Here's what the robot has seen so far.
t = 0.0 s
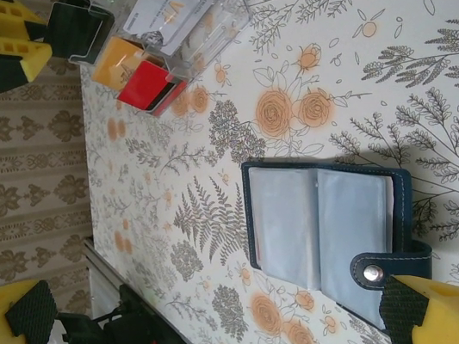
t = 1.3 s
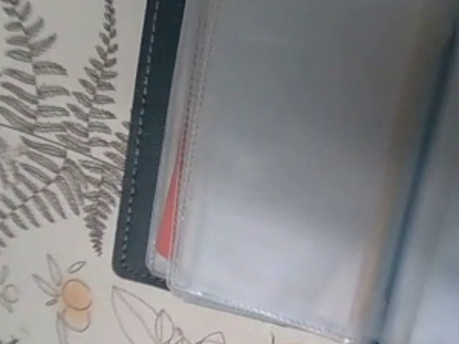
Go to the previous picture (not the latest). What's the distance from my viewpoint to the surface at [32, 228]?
Approximately 0.697 m.
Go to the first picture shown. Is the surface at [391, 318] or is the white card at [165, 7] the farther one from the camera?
The white card at [165, 7], I'd say.
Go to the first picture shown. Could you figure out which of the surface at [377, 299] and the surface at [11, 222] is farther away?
The surface at [11, 222] is the farther one.
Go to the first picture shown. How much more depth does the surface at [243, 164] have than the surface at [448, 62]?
Around 0.128 m, I think.
